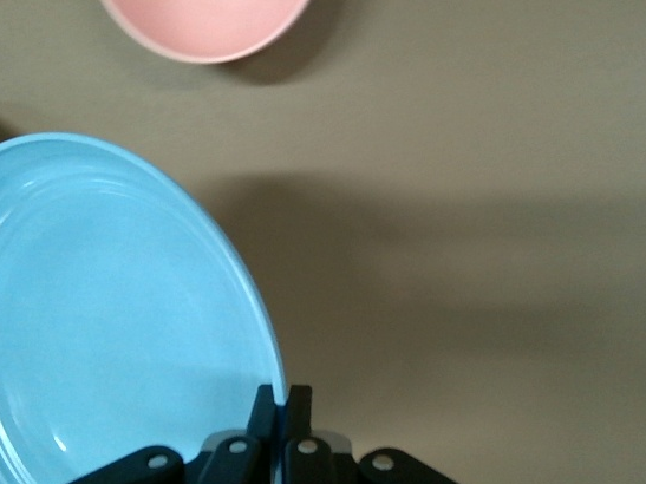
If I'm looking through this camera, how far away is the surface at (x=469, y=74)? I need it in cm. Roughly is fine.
29 cm.

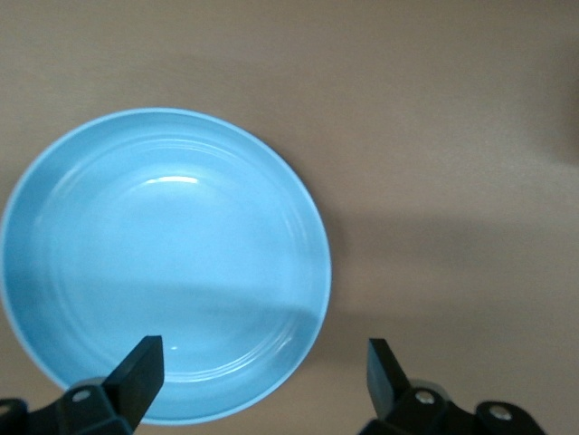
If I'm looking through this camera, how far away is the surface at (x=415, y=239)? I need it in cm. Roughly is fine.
24 cm.

